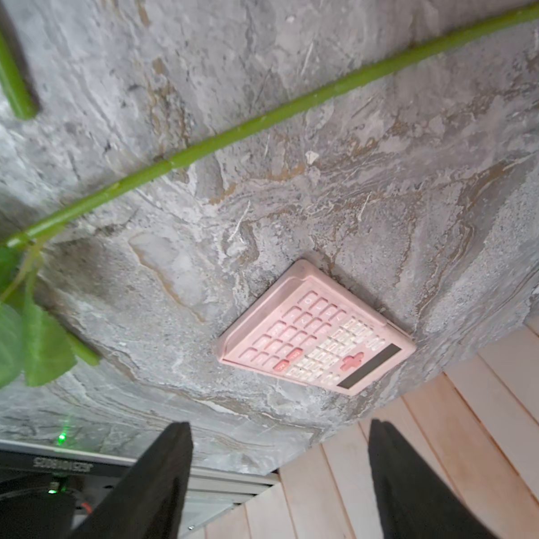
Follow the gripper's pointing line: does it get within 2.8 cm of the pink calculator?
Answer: no
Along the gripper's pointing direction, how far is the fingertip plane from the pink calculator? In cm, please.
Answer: 10
